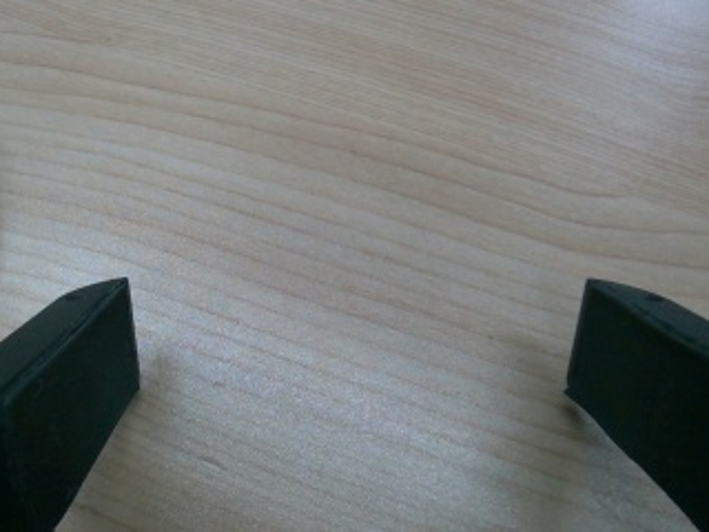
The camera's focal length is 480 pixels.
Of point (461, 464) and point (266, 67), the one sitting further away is point (266, 67).
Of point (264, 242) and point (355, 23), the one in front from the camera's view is point (264, 242).
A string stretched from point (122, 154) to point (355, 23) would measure 87 millimetres.
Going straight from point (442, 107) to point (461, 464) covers 96 millimetres.
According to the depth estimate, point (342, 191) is 124 millimetres from the camera.
